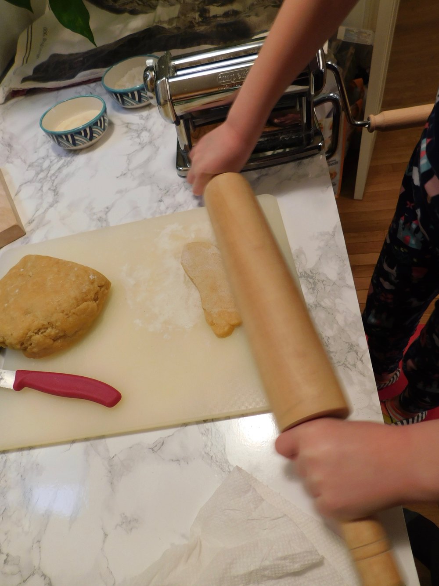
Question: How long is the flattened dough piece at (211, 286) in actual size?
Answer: approximately 10.0 cm

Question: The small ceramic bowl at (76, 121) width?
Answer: approximately 9.0 cm

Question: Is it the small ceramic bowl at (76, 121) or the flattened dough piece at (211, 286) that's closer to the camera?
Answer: the flattened dough piece

